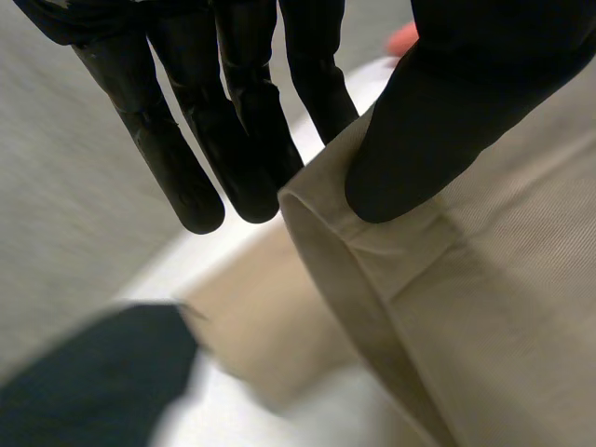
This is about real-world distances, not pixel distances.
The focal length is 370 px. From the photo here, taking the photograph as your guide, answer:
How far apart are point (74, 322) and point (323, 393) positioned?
21.79 inches

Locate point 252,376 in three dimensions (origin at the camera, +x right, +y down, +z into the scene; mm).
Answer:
(-41, 132, 321)

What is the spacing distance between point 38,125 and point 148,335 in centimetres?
44.2

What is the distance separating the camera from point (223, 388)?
329 millimetres

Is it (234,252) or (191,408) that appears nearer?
(191,408)

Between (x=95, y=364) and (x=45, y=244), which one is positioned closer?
(x=95, y=364)

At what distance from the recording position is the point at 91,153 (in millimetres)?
644

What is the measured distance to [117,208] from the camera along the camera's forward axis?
0.672m

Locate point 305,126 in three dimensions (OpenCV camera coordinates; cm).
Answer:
(1.6, -23.7, 86.1)

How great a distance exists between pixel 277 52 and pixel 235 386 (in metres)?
0.757

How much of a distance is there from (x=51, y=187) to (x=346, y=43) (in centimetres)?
77.3

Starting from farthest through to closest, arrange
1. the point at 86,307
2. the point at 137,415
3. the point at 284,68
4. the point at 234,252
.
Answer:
1. the point at 284,68
2. the point at 86,307
3. the point at 234,252
4. the point at 137,415

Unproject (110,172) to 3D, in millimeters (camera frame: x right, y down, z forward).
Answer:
(-343, -98, 662)

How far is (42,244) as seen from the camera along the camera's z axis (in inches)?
23.96

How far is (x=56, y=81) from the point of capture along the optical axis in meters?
0.608

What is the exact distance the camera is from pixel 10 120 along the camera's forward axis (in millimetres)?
576

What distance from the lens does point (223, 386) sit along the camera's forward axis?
33.2cm

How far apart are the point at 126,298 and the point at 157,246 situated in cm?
11.2

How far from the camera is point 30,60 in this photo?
0.587 meters

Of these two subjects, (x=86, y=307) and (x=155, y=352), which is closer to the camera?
(x=155, y=352)

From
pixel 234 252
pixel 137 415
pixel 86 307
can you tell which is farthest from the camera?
pixel 86 307

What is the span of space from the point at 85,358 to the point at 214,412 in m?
0.159

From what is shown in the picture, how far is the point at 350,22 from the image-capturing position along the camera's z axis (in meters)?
0.970
